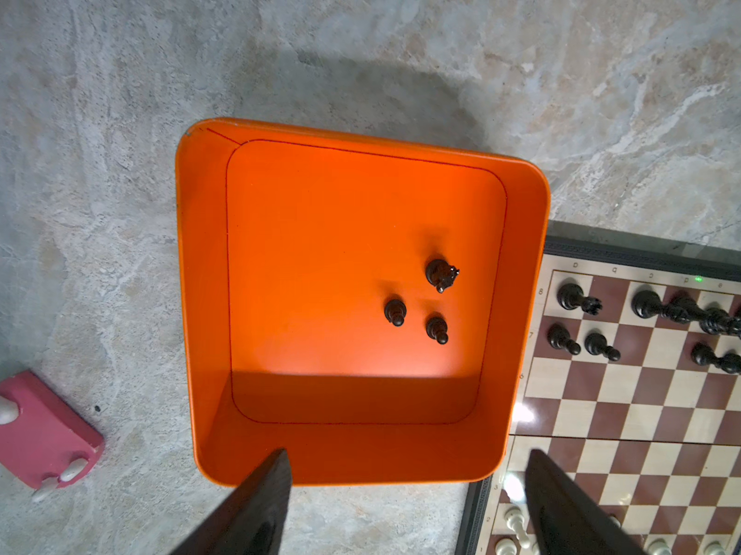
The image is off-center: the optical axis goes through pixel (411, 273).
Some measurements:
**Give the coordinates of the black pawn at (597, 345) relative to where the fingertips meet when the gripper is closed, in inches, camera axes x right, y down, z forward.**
(5.5, -0.4, 5.3)

